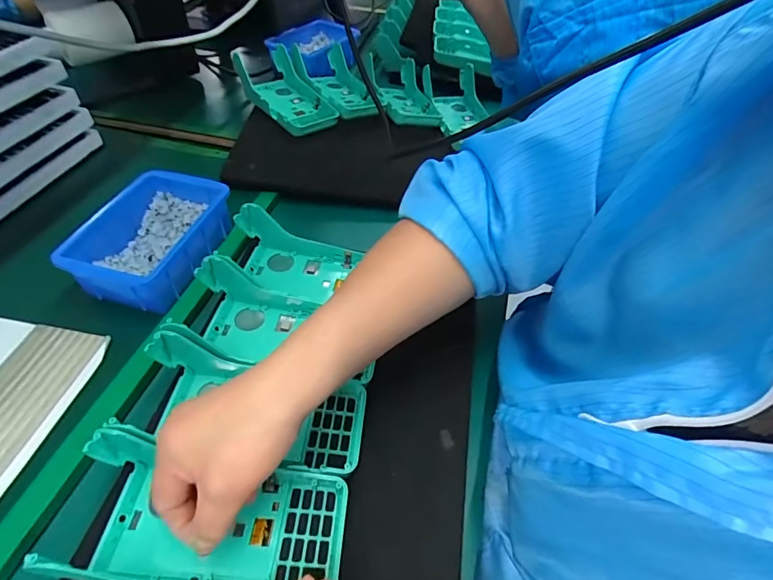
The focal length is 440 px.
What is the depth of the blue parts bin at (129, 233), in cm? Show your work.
Edges: (199, 177), (96, 298)
True size ≈ 15.7 cm
Apparent size = sqrt((199 - 96)^2 + (298 - 177)^2) = 159 px
Depth = focal length * true size / apparent size = 440 * 15.7 / 159 = 43.4 cm
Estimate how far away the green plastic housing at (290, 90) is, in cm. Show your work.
Edges: (239, 49), (310, 133)
True size ≈ 15.9 cm
Apparent size = sqrt((310 - 239)^2 + (133 - 49)^2) = 110 px
Depth = focal length * true size / apparent size = 440 * 15.9 / 110 = 63.6 cm
